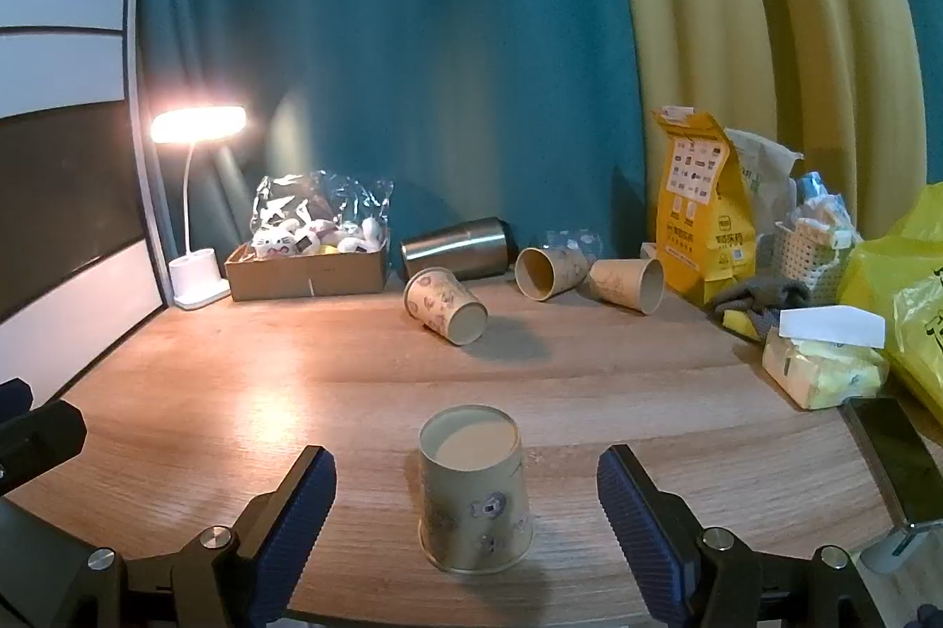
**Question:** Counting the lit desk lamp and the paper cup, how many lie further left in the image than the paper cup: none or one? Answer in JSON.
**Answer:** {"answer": "one"}

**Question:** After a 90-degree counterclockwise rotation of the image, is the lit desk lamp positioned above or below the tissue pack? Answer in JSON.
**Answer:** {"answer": "below"}

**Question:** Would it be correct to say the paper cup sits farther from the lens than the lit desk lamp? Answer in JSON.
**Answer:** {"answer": "no"}

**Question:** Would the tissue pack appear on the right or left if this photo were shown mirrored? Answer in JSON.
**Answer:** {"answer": "left"}

